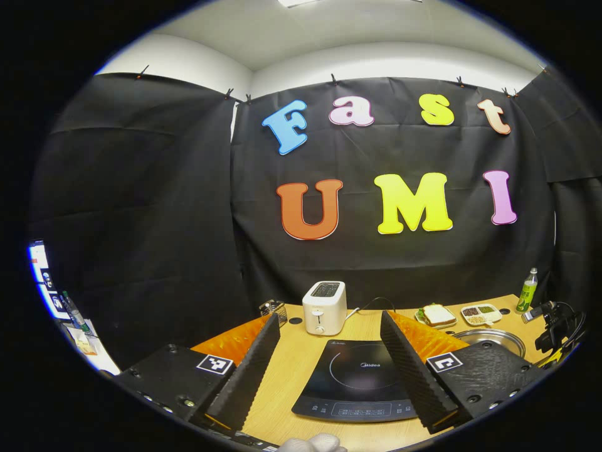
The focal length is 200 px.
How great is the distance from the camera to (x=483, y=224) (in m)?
0.60

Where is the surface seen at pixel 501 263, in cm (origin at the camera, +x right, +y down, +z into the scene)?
(89.9, 19.7, 55.2)

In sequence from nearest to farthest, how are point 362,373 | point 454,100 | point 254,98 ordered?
point 362,373
point 454,100
point 254,98

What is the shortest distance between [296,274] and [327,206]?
14.63 inches

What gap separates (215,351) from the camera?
0.279 ft

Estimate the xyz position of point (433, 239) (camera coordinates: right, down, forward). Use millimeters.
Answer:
(545, 63, 697)

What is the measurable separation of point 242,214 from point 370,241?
0.62 m

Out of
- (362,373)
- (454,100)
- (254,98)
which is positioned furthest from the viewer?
(254,98)

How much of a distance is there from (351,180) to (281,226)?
15.31 inches

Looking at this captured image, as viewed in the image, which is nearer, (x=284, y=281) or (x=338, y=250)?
(x=338, y=250)

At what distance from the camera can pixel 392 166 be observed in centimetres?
75.7

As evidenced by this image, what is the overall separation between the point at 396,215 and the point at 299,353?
68.5 centimetres

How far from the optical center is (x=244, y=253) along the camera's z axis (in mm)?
973

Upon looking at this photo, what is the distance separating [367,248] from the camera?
0.79 m

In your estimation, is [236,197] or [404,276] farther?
[236,197]

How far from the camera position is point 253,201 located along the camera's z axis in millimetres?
949

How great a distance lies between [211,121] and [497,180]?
1429 millimetres

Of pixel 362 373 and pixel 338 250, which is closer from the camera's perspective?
pixel 362 373

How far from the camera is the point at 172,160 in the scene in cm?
69.1

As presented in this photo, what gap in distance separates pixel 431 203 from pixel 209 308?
1112 mm

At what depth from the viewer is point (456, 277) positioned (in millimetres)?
644

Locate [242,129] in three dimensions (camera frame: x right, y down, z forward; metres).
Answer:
(-0.349, -0.602, 0.972)

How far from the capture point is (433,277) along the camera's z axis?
0.68m
